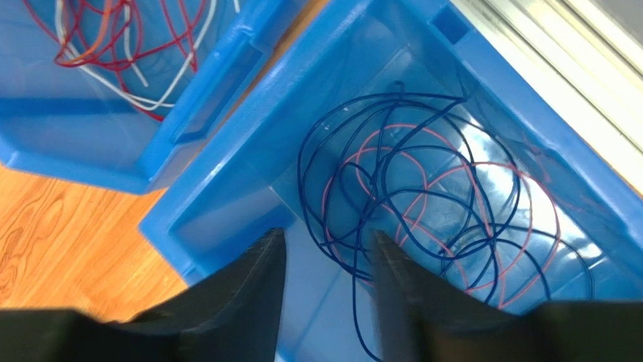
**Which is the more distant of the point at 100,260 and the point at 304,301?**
point at 100,260

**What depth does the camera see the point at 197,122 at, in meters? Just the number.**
0.239

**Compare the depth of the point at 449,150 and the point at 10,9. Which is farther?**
point at 10,9

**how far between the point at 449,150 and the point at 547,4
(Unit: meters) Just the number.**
0.105

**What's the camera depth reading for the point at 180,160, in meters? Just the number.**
0.255

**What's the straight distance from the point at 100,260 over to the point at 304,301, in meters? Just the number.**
0.199

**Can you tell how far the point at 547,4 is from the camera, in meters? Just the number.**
0.243

